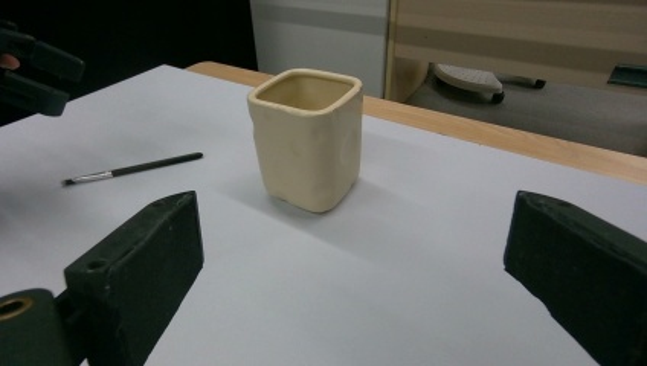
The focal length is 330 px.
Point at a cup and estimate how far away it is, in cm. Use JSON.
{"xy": [310, 136], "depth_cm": 25.2}
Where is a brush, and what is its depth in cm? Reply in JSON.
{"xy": [133, 168], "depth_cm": 37.9}
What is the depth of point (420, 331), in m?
0.22
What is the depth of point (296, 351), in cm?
21.5
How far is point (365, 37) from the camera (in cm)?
146.1
